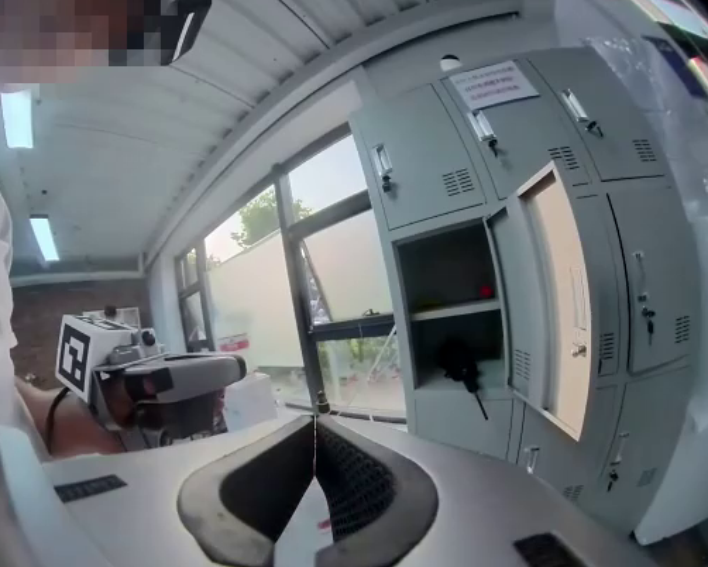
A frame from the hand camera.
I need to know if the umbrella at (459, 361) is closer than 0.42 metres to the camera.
no

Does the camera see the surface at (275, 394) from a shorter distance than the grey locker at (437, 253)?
no

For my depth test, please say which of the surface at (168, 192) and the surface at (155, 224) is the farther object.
the surface at (155, 224)

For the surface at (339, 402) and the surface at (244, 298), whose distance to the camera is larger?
the surface at (244, 298)

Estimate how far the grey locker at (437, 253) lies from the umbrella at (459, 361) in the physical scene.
approximately 0.5 metres

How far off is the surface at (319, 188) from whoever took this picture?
approximately 1.7 metres

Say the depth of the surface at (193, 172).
approximately 1.8 metres

